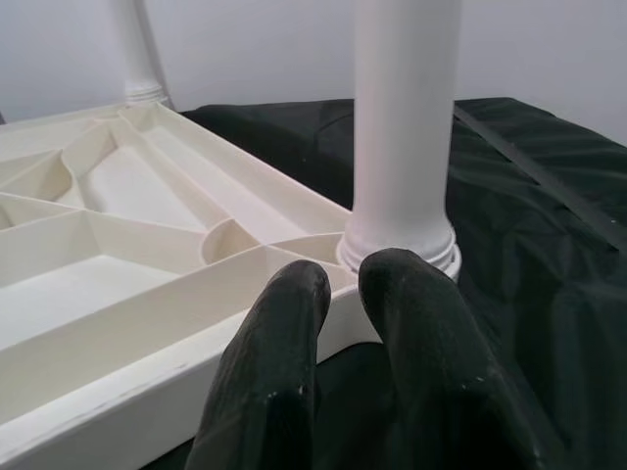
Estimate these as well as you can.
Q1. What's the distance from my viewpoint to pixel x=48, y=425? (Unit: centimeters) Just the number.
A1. 9.2

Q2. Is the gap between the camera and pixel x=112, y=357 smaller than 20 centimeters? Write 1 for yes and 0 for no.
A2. 1

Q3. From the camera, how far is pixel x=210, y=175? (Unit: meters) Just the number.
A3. 0.283

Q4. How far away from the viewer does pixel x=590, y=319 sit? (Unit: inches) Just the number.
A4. 6.5

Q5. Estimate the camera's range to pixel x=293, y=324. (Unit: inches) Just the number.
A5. 2.6

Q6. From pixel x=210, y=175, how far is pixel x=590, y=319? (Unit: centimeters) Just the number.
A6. 23.6

